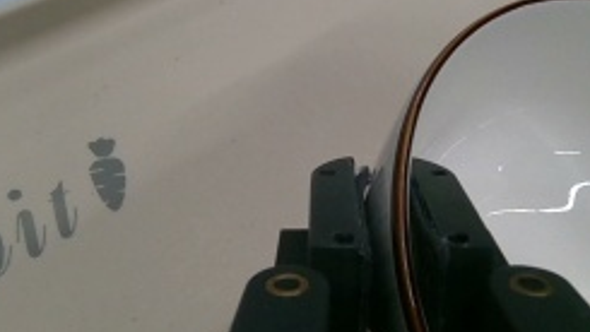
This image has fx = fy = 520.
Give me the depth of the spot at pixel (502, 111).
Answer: 125 mm
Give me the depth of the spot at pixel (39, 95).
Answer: 141 mm
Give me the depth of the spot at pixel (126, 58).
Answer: 151 mm
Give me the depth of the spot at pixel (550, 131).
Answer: 130 mm
